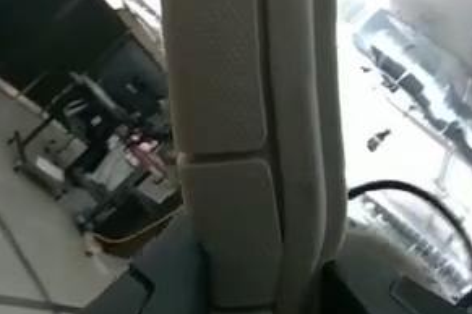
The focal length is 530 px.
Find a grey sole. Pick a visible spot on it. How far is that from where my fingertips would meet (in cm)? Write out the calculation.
Where the fingertips would meet: at (248, 229), depth ≈ 11.0 cm
Grey sole: at (236, 84), depth ≈ 7.6 cm
Forward = object depth − fingertip depth = 7.6 − 11.0 = -3.4 cm
Right of the fingertips ≈ -0.5 cm
Down from the fingertips ≈ -2.7 cm
Distance = √(forward² + right² + down²) = √((-3.4)² + (-0.5)² + (-2.7)²) = 4.4 cm
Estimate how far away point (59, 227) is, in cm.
389.9
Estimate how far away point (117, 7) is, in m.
4.554
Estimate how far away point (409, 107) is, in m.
4.301
